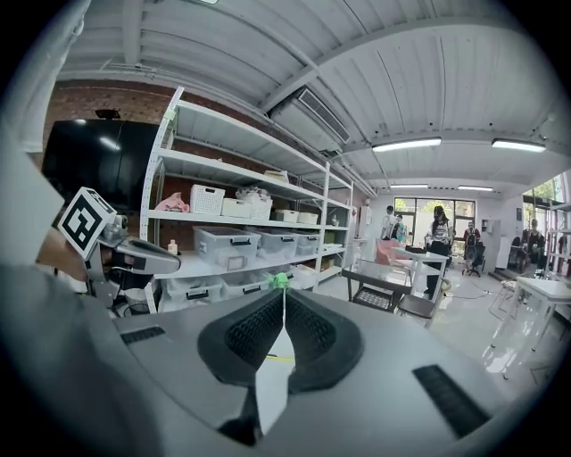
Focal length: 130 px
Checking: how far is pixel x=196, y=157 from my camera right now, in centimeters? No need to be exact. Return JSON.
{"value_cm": 81}

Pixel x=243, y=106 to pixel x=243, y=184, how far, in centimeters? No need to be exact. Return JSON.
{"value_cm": 116}

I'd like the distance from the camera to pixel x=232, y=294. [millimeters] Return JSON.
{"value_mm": 1013}

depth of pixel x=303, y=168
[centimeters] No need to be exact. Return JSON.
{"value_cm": 194}

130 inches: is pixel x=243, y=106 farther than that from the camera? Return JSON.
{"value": false}

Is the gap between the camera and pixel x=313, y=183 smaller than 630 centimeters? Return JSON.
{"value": true}

